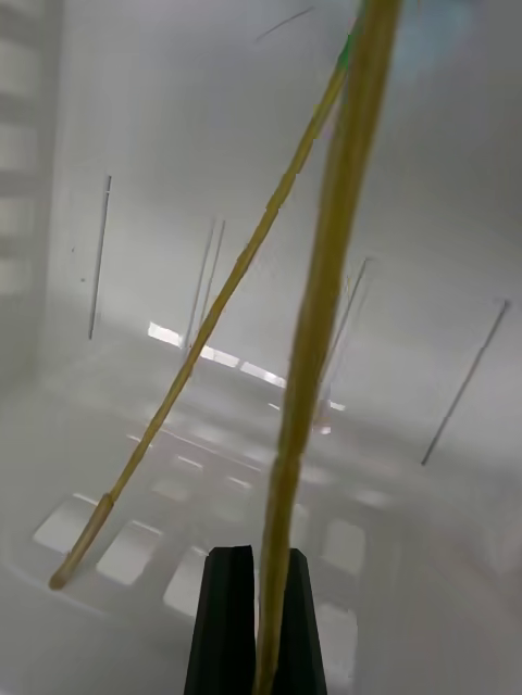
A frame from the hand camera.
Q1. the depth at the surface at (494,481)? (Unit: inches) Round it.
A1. 7 inches

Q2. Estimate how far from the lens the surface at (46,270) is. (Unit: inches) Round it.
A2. 8 inches

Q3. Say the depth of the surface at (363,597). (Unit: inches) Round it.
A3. 6 inches

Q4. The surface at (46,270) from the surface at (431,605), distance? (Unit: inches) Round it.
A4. 8 inches

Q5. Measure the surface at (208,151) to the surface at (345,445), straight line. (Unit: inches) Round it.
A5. 5 inches

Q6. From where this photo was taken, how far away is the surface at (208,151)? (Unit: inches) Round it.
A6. 6 inches

